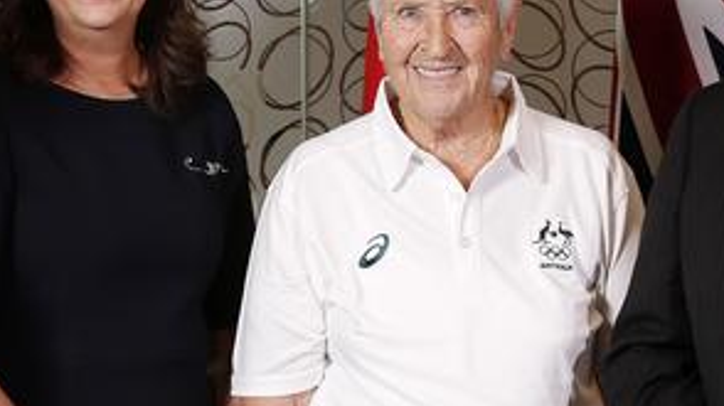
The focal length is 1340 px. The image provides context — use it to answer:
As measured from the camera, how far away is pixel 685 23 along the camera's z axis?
2.98 metres

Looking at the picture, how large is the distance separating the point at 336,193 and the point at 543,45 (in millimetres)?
2129

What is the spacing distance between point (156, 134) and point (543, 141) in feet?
2.37

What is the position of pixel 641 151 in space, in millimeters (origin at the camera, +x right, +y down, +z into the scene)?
(623, -115, 3007)

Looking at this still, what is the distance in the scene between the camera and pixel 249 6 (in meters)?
4.19

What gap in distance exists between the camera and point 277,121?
4.23 meters

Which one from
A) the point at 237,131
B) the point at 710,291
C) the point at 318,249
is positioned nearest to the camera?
the point at 710,291

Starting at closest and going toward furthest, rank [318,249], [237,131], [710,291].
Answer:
[710,291]
[318,249]
[237,131]

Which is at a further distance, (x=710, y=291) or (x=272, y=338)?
(x=272, y=338)

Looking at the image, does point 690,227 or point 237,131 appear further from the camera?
point 237,131

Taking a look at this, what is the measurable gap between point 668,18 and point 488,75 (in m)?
0.96

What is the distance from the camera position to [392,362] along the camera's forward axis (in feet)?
6.93

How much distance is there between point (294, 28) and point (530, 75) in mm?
752

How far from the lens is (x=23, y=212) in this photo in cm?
235

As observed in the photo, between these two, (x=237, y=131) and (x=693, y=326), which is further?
(x=237, y=131)

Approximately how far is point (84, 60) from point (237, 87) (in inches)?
67.7

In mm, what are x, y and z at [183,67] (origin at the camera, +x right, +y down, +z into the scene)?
(-340, -258, 2554)

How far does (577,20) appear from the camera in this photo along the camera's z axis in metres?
4.17

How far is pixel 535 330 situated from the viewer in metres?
2.10

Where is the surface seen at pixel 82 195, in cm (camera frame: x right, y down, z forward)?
(-50, -1, 238)

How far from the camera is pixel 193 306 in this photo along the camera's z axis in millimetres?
2443

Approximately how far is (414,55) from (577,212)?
37cm

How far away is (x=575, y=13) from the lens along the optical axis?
4.17 metres
